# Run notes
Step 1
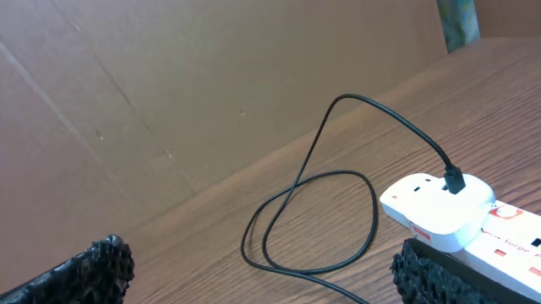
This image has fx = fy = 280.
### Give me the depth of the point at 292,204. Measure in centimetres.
42.9 cm

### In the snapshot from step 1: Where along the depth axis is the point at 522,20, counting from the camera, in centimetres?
50.5 cm

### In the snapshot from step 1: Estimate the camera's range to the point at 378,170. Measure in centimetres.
39.7 cm

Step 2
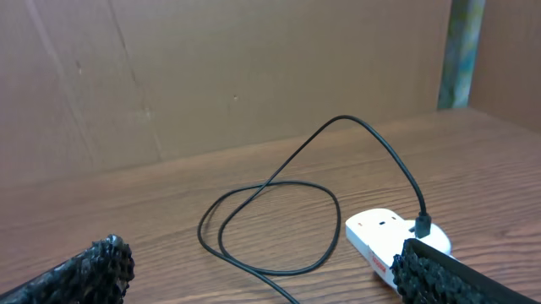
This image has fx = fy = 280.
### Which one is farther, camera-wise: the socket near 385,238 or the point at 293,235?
the point at 293,235

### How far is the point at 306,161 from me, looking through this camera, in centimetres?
52.5 cm

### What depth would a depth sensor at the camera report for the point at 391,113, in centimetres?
64.9 cm

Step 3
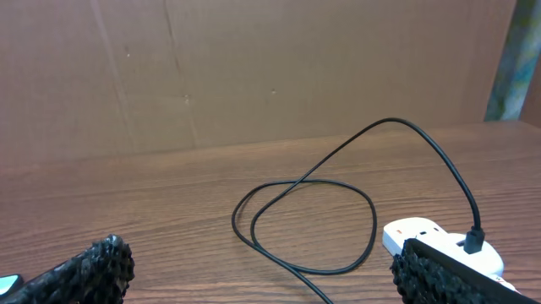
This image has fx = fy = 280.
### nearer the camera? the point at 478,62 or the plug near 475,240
the plug near 475,240

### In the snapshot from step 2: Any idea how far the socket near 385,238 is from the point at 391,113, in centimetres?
46.2 cm

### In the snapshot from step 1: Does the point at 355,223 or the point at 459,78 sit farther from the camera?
the point at 459,78

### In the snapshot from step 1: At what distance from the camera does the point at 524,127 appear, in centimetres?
33.0 cm

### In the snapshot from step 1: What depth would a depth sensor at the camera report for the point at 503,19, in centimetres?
53.9 cm

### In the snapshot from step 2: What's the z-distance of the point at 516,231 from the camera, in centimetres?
30.7 cm

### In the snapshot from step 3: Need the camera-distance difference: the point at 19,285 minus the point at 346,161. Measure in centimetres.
-19.4 cm

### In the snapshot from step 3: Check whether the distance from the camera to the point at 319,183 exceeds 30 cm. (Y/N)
Y

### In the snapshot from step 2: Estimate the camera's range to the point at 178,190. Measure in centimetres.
49.5 cm

